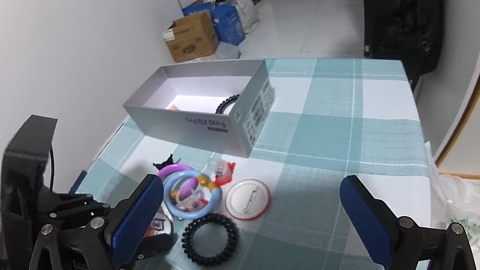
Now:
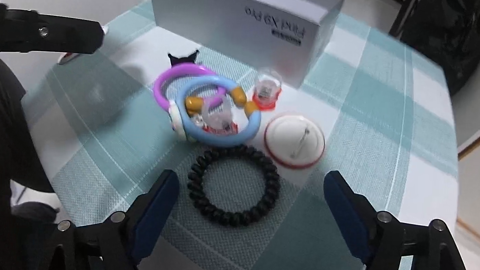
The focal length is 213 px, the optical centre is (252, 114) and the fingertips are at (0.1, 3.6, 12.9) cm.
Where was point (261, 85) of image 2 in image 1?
[216, 167]
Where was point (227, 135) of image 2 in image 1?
[198, 210]
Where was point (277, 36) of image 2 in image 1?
[213, 130]
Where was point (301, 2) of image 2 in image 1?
[237, 79]
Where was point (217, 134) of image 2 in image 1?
[192, 211]
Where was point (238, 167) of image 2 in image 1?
[209, 228]
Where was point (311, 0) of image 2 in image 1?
[242, 74]
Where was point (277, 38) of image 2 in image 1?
[213, 131]
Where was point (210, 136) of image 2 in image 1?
[188, 214]
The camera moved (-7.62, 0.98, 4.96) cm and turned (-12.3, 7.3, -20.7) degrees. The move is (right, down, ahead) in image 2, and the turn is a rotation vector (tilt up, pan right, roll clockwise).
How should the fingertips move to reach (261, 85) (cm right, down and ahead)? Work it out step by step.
Match in image 1: (216, 167)
Lens distortion: small
Corrected for the turn = (216, 167) rotated by (12.3, -7.3, 20.7) degrees = (180, 101)
Parallax in x = 180 - 261 = -81 px
Pixels from centre = 180 - 252 = -72 px
Depth = (focal length * move right - pixels from centre * move ahead) / parallax = (213 * (-7.62) - (-72) * 4.96) / (-81) = (-1623.06 - (-357.12)) / (-81) = -1265.94 / (-81) = 15.6 cm
Right of the camera = (x - centre x) * depth / focal length = (261 - 252) * 15.6 / 213 = 0.7 cm
Down from the camera = (y - centre y) * depth / focal length = (85 - 114) * 15.6 / 213 = -2.1 cm
Offset = (right, down, depth) - fingertips = (0.7, -2.1, 15.6) - (0.1, 3.6, 12.9) = (0.6, -5.7, 2.7) cm
Is that point where the fingertips would close? no
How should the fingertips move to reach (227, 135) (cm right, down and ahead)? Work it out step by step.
Match in image 1: (198, 210)
Lens distortion: too large to triangulate
Depth ≈ 12.2 cm
Right of the camera = (x - centre x) * depth / focal length = (227 - 252) * 12.2 / 213 = -1.4 cm
Down from the camera = (y - centre y) * depth / focal length = (135 - 114) * 12.2 / 213 = 1.2 cm
Offset = (right, down, depth) - fingertips = (-1.4, 1.2, 12.2) - (0.1, 3.6, 12.9) = (-1.5, -2.4, -0.7) cm
Is that point where the fingertips would close? no
